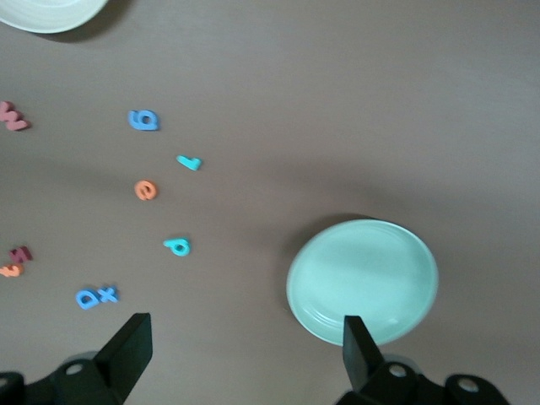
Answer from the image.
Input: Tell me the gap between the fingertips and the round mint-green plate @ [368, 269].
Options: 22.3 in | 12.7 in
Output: 12.7 in
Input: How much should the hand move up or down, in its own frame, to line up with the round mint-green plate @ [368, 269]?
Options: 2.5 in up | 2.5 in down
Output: 2.5 in down
